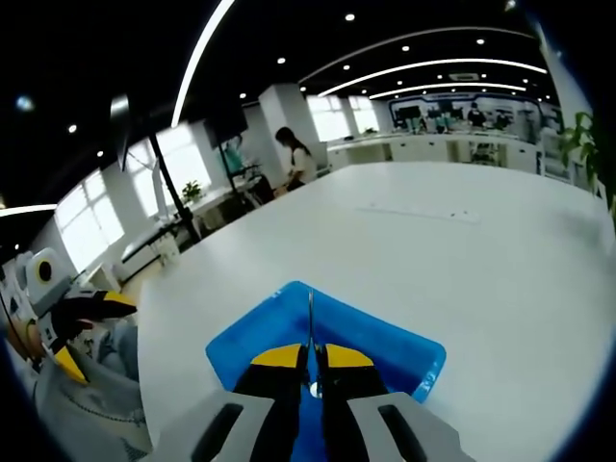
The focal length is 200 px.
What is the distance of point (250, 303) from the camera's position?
28.7 centimetres

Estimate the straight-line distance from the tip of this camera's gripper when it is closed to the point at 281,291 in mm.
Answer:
91

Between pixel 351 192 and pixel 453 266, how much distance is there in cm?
45.0

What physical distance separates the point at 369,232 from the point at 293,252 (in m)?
0.149

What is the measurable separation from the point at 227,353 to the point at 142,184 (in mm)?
4350

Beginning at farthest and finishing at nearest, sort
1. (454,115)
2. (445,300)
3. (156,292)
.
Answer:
(454,115), (156,292), (445,300)

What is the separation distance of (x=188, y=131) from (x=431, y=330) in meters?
4.735

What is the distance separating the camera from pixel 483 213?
29.8 cm

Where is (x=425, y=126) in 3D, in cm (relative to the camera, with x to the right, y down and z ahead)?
(307.6, -320.9, 408.5)

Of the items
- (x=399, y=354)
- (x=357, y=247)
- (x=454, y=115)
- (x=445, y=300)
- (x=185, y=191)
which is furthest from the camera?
(x=454, y=115)

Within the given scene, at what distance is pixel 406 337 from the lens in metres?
0.120

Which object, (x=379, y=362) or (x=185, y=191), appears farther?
(x=185, y=191)

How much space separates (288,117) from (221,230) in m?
3.649

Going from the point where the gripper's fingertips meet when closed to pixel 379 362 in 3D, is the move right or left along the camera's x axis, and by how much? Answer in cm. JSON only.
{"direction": "right", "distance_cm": 5.6}

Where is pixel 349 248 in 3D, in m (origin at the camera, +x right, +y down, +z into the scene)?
(0.067, 0.004, 0.341)

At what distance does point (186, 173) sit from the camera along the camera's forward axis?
339.7 cm

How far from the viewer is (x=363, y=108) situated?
514.0cm

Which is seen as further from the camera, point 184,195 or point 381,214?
point 184,195

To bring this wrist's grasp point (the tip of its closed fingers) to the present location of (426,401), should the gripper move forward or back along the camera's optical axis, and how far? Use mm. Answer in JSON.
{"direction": "back", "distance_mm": 19}

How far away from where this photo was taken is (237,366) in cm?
15.9

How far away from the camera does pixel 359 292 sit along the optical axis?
0.247 meters

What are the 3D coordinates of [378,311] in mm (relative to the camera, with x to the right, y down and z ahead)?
(76, 72, 211)

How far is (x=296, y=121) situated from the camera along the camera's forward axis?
3523 mm

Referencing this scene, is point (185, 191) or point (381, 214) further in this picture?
point (185, 191)

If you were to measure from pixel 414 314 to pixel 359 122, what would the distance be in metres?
6.404

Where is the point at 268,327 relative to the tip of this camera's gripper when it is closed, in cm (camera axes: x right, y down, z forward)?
(-4.9, 2.4, 7.4)

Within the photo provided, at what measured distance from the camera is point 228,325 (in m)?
0.254
